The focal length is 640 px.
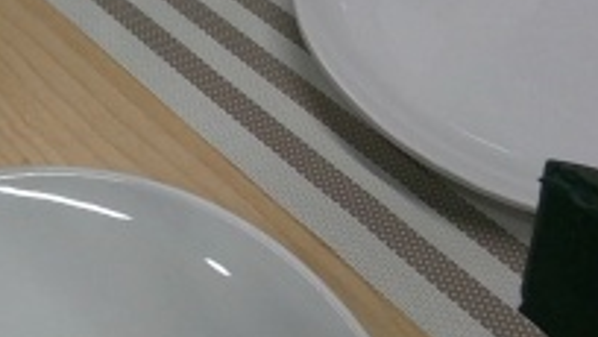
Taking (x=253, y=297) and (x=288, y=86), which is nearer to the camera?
(x=253, y=297)

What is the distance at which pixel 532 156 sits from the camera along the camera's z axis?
0.775 feet

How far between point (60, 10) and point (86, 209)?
0.11 m

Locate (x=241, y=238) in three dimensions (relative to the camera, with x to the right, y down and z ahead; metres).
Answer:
(-0.017, 0.020, 0.181)

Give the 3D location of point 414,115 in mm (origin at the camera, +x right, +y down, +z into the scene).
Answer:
(39, -19, 231)

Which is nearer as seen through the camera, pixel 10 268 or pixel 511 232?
pixel 10 268

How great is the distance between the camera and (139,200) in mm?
184

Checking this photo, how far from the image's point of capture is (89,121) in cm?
22.3

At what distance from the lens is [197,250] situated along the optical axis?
0.18 m

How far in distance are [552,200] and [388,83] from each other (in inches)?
6.02

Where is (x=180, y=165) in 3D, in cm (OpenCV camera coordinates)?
(-4.2, -0.1, 21.9)

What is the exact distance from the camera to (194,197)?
0.18 metres

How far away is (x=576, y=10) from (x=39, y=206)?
0.764 feet

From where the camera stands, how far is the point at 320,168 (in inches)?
8.92

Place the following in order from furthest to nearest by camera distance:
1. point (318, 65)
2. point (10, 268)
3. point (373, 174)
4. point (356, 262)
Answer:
1. point (318, 65)
2. point (373, 174)
3. point (356, 262)
4. point (10, 268)

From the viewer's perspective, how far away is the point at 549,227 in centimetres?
9.5

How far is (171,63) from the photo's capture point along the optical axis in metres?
0.24

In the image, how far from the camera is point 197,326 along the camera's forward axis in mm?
177

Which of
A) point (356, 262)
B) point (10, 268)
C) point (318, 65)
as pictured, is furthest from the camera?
point (318, 65)

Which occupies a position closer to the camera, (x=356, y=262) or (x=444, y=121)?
(x=356, y=262)

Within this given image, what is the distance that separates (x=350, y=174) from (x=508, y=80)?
78 millimetres

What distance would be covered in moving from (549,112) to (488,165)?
48 millimetres

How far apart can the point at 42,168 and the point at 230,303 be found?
68mm
